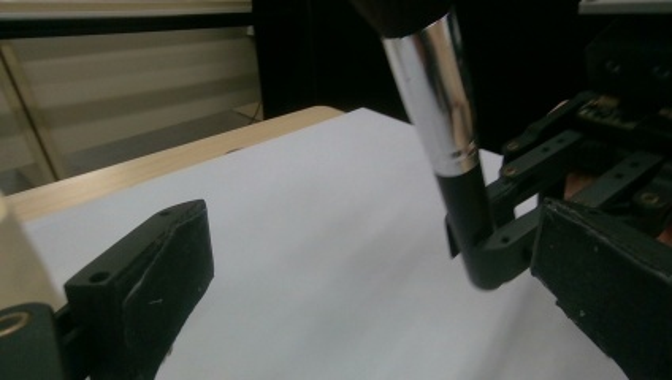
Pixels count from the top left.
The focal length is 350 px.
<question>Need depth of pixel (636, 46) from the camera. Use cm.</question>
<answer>about 15.3 cm</answer>
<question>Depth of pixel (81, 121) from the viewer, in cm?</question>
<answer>about 124.0 cm</answer>
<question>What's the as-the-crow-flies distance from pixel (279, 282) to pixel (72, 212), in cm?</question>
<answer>about 21.7 cm</answer>
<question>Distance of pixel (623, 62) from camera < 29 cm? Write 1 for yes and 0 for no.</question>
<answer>1</answer>
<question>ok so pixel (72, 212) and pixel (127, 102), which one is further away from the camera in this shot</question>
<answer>pixel (127, 102)</answer>
